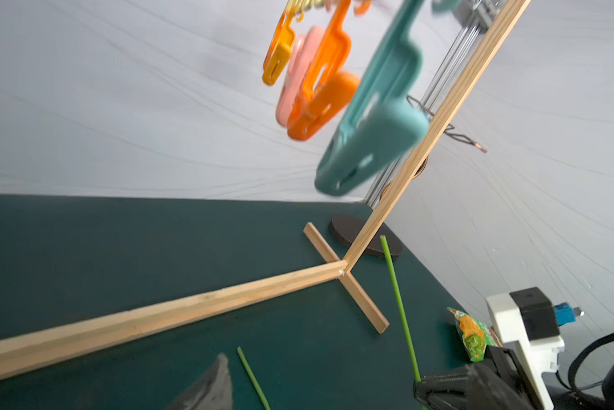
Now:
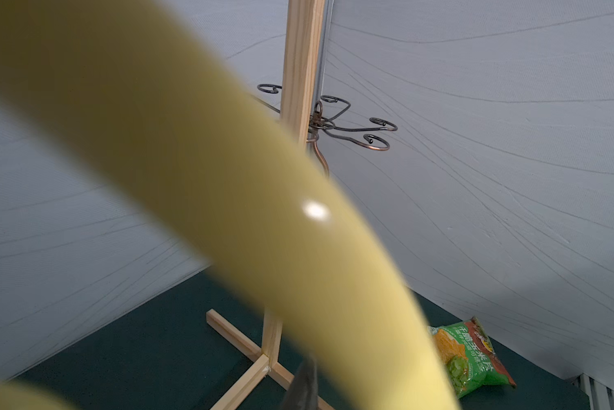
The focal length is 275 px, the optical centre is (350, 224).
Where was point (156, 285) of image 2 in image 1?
[273, 194]
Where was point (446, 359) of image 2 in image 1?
[467, 334]
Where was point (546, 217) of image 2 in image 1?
[576, 260]
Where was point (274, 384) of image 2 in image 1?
[339, 286]
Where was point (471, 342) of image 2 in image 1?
[489, 334]
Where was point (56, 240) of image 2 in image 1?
[255, 128]
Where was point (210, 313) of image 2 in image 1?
[309, 224]
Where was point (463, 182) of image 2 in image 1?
[517, 215]
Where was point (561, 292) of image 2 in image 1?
[574, 329]
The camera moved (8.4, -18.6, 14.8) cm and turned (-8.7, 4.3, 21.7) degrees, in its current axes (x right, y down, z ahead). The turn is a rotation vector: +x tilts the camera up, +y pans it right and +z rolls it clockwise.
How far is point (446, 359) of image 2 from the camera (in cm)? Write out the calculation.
Match in image 1: (467, 334)
Lens distortion: small, but non-square pixels can throw off triangulation
Estimated depth ≈ 46.6 cm
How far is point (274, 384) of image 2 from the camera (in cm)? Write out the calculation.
Match in image 1: (339, 286)
Lens distortion: small, but non-square pixels can throw off triangulation
Estimated depth ≈ 41.3 cm
